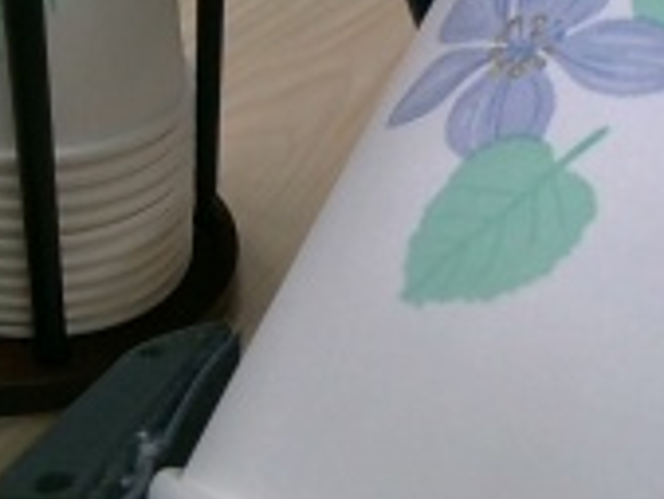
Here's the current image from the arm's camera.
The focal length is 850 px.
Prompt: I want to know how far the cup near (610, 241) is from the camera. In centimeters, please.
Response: Close to 4.9 cm.

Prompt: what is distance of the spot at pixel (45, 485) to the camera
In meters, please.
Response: The camera is 0.066 m from the spot at pixel (45, 485).

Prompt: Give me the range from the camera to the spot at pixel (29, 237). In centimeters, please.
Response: Its depth is about 18.3 cm.

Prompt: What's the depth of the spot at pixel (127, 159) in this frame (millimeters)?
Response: Roughly 191 mm.

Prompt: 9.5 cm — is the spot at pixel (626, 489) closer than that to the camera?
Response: Yes.

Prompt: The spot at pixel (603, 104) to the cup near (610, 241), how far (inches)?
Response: Somewhere around 0.4 in.

